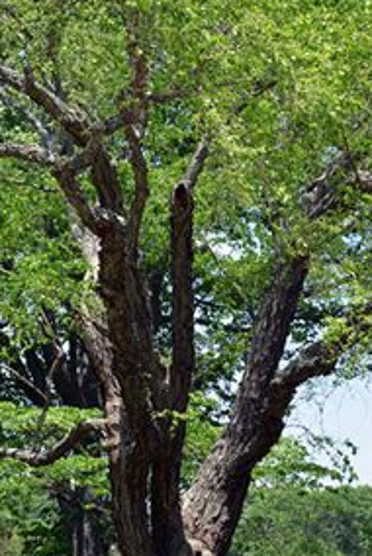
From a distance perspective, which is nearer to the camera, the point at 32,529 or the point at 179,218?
the point at 179,218

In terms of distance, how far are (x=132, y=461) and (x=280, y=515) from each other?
9.87m

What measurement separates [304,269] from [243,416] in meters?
2.02

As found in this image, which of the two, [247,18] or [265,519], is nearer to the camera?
[247,18]

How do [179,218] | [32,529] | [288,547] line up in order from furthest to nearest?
[32,529], [288,547], [179,218]

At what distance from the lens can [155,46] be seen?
1387cm

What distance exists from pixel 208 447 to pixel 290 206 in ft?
21.7

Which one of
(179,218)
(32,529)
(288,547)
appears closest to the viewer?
(179,218)

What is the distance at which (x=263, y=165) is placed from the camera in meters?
14.3

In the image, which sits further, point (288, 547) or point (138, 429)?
point (288, 547)

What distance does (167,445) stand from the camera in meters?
16.5

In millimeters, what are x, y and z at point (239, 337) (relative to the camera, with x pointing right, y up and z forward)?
(807, -897, 20749)

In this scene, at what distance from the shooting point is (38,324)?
1794cm

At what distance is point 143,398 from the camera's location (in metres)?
15.8

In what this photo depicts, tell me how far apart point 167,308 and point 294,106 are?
15.4 metres

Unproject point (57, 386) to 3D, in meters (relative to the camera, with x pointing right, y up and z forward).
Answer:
(-2.56, -2.17, 27.50)

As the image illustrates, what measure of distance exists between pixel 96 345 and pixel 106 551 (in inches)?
436

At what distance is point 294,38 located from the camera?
44.6 ft

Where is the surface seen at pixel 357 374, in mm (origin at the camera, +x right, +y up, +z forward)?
(2102, -1190, 16986)

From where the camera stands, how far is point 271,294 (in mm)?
17783

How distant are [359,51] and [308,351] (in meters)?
4.50

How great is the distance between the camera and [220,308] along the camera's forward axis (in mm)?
25809

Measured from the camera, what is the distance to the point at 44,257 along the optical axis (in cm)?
1833
